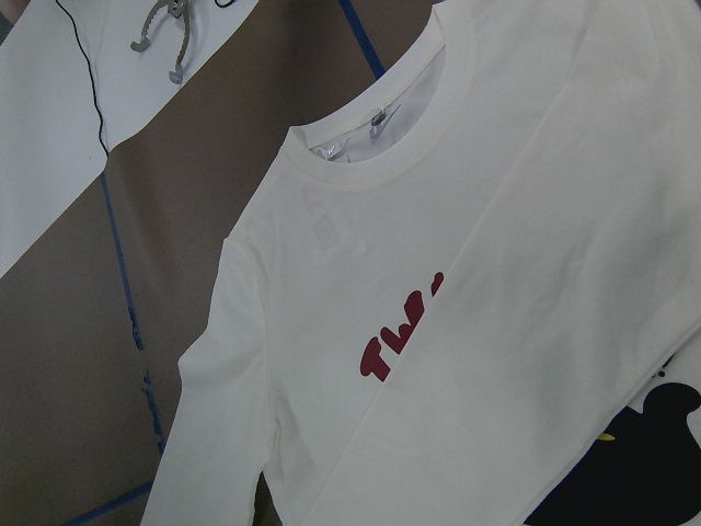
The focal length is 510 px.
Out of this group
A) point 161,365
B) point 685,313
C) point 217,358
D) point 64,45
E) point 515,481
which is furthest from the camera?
point 64,45

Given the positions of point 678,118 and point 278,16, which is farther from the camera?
point 278,16

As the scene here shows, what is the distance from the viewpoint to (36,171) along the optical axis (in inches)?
39.47

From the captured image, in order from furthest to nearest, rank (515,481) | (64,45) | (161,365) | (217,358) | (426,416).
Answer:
1. (64,45)
2. (161,365)
3. (217,358)
4. (426,416)
5. (515,481)

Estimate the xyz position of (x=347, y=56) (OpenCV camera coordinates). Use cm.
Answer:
(-0.4, -18.9, 46.6)

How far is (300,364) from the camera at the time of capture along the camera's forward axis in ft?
1.49

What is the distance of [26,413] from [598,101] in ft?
2.63

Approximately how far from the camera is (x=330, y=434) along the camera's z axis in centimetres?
42.7

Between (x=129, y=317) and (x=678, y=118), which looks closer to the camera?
(x=678, y=118)

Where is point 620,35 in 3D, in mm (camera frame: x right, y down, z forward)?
(180, -151, 338)

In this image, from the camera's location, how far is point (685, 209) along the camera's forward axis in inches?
11.98

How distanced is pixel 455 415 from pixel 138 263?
0.42 m

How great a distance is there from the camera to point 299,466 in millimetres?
441

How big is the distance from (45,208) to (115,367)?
51.6 cm

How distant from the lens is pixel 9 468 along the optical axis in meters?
0.73

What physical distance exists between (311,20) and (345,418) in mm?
376

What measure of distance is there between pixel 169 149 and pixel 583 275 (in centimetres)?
47.8

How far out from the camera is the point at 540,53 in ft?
1.20

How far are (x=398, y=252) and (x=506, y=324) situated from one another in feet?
0.34

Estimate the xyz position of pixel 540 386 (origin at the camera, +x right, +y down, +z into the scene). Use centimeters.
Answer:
(12.6, 8.3, 33.8)

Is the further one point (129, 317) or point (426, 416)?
point (129, 317)

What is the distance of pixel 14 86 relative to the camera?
111.2 centimetres

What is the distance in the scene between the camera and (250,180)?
519 millimetres
